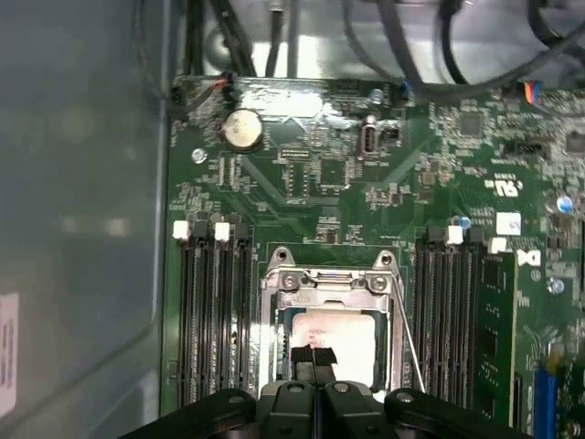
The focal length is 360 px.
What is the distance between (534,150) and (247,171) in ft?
0.514

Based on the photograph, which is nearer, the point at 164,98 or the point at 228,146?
the point at 164,98

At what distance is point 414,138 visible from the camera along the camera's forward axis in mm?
196

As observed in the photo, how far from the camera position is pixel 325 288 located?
18.9 centimetres

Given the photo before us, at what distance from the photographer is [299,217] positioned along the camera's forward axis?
0.196 metres

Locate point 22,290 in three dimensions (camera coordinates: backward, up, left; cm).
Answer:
(-9.5, -1.8, 7.1)

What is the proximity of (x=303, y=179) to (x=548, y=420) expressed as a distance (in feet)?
0.588

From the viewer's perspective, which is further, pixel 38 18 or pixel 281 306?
pixel 281 306

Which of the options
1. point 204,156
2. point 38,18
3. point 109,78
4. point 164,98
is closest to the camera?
point 38,18

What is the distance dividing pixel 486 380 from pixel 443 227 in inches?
3.14

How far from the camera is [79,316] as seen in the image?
121 millimetres

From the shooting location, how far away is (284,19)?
211 millimetres

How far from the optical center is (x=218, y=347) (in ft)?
0.634

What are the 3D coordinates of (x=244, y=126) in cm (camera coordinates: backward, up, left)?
(-19.0, 5.1, 2.5)

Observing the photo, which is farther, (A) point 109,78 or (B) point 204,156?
(B) point 204,156

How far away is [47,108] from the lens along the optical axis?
3.91 inches

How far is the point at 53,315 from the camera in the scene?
0.108 meters

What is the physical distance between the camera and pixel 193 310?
7.60 inches

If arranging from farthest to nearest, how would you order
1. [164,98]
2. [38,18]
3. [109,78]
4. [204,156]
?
1. [204,156]
2. [164,98]
3. [109,78]
4. [38,18]

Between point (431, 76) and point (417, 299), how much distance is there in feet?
0.422

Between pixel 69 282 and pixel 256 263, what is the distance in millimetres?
95

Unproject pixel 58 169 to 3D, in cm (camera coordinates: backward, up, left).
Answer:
(-10.6, 1.6, 6.9)

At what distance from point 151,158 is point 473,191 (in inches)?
6.70
